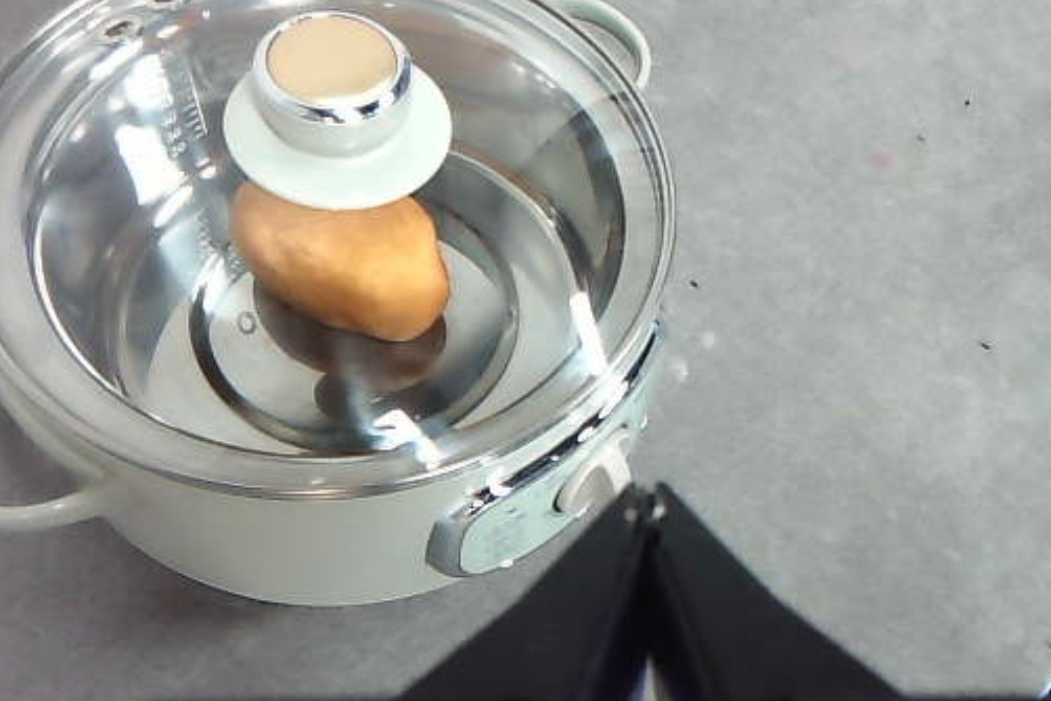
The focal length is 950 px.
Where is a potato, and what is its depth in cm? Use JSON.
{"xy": [363, 270], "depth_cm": 36.6}
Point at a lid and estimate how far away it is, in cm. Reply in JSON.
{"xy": [120, 312], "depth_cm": 36.2}
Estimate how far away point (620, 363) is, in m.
0.329
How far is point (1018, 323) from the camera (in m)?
0.536
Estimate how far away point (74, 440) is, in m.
0.288
